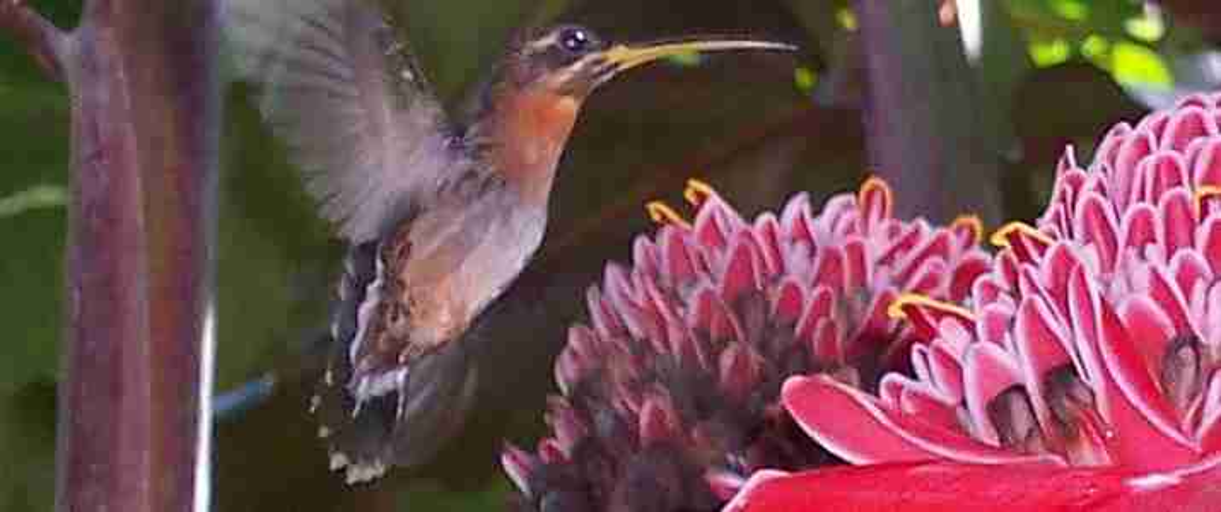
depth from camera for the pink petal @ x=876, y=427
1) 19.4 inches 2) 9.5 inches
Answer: 1
